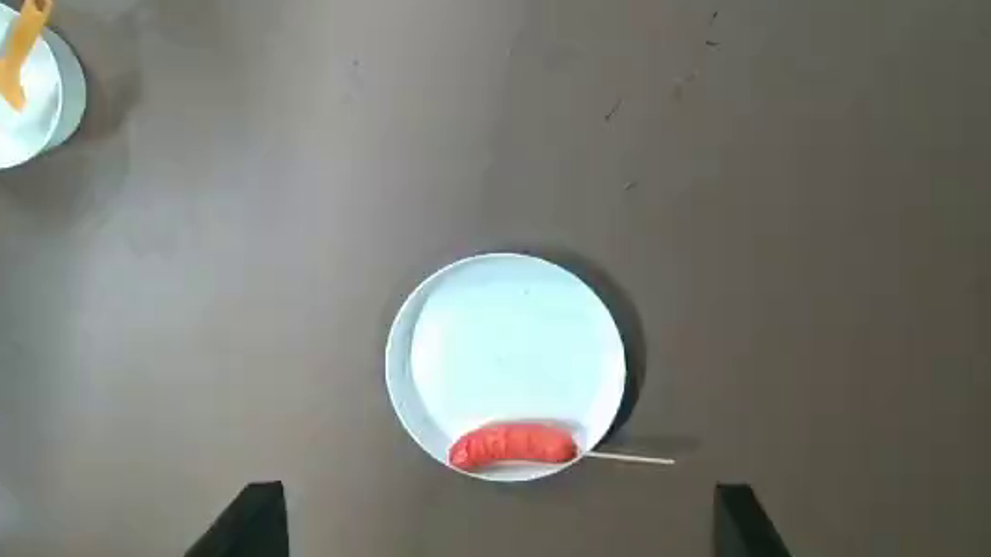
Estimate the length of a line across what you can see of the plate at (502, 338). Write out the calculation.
Actual size ≈ 18.2 cm
Edge pixels: (386, 368), (622, 345)
Size in pixels = √((622 − 386)² + (368 − 345)²) = 237 px
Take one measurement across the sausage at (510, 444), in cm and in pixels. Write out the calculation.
Actual size ≈ 9.5 cm
Edge pixels: (450, 449), (573, 439)
Size in pixels = √((573 − 450)² + (449 − 439)²) = 123 px
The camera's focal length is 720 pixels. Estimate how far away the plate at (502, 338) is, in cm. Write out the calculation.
Distance from the camera = focal length × actual size ÷ size in pixels = 720 × 18.2 ÷ 237 = 55.3 cm
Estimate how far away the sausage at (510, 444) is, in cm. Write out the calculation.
Distance from the camera = focal length × actual size ÷ size in pixels = 720 × 9.5 ÷ 123 = 55.6 cm
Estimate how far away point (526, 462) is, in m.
0.568
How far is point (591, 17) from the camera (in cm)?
52.0
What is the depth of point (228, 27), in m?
0.533
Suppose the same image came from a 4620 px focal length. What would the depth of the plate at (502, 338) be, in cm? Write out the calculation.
Distance from the camera = focal length × actual size ÷ size in pixels = 4620 × 18.2 ÷ 237 = 354.8 cm
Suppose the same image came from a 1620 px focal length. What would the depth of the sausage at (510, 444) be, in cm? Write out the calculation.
Distance from the camera = focal length × actual size ÷ size in pixels = 1620 × 9.5 ÷ 123 = 125.1 cm
